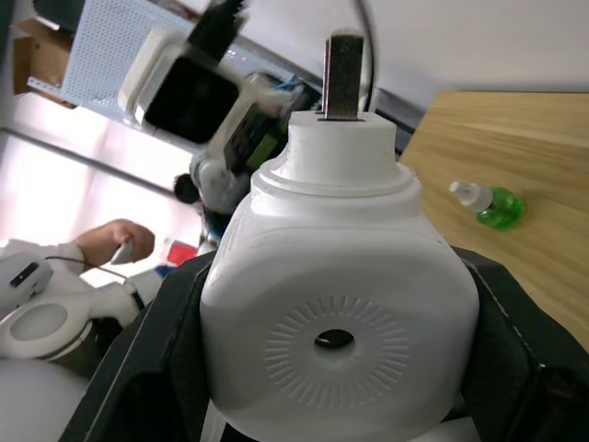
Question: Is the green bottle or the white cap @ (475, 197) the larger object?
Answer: The green bottle

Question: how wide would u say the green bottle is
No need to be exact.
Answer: 4 cm

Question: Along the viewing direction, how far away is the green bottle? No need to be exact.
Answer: 38 cm

